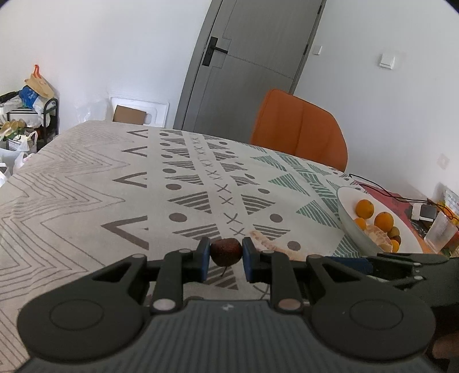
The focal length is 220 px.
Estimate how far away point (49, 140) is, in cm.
115.9
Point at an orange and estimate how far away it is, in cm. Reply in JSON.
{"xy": [364, 209], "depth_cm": 33.5}
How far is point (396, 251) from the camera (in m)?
0.263
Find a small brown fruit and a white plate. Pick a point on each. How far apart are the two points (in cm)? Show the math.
Small brown fruit: pixel (227, 250), depth ~ 13.2 cm
White plate: pixel (348, 196), depth ~ 34.2 cm
Offset across the image ~ 21.7 cm
Depth offset = 34.2 - 13.2 = 21.0 cm
Straight-line distance = sqrt(offset across the image**2 + depth offset**2) = sqrt(21.7**2 + 21.0**2) = 30.2 cm
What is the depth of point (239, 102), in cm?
158.3
